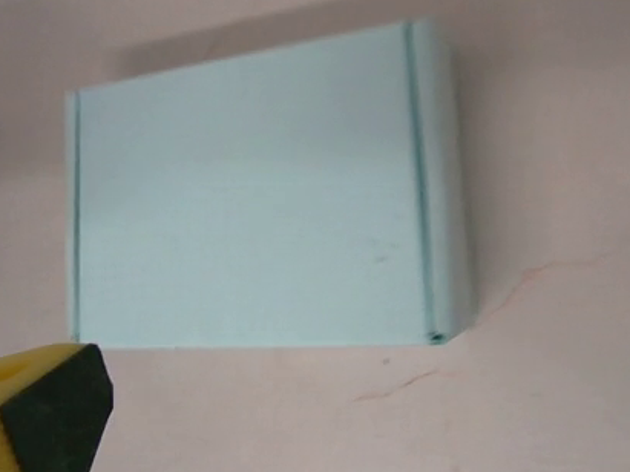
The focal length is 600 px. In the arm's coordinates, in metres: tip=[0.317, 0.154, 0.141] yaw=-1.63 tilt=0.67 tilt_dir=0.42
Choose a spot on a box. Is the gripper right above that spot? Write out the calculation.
Box: at (265, 198)
Spot straight below the gripper: (521, 295)
Gap right in the picture ~ -0.080 m
Gap up in the picture ~ 0.033 m
Picture right, in the arm's axes = (cos(yaw), sin(yaw)) = (cos(-1.63), sin(-1.63)) = (-0.059, -0.998)
Picture up, in the arm's axes = (-sin(yaw), cos(yaw)) = (0.998, -0.059)
Move = gap right * picture right + gap up * picture up = -0.080 * (-0.059, -0.998) + 0.033 * (0.998, -0.059) = (0.038, 0.078) m
Goal = tip + move = (0.317, 0.154) + (0.038, 0.078) = (0.355, 0.232) m
Distance to move = sqrt(0.038**2 + 0.078**2) = 0.087 m
Lined up (within 0.02 m)? 0.087 >= 0.02, so no
